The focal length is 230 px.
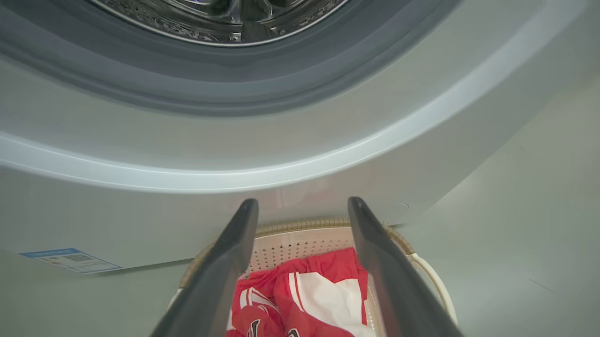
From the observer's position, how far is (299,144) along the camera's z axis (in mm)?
195

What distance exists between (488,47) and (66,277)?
0.55 metres

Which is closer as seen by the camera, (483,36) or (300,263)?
(483,36)

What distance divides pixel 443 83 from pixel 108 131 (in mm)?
248

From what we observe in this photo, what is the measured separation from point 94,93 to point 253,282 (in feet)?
0.83

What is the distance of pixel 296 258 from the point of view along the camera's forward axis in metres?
0.30

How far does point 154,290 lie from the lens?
1.066ft

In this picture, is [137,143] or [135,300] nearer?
[137,143]

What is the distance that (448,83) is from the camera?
170 mm

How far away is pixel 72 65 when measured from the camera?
0.12m

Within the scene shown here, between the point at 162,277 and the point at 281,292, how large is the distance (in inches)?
7.47

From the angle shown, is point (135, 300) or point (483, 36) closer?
point (483, 36)

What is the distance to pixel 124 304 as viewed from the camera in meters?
0.31

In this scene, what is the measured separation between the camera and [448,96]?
0.18m

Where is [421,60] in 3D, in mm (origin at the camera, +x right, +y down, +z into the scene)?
(84, -82, 156)

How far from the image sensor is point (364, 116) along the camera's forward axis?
0.18m

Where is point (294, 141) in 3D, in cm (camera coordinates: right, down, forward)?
(-0.6, -3.2, 19.2)

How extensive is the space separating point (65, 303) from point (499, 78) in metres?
0.55

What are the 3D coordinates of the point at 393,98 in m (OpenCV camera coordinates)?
(0.071, -0.062, 0.176)

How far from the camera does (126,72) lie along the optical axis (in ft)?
0.43

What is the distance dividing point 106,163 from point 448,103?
0.27 meters
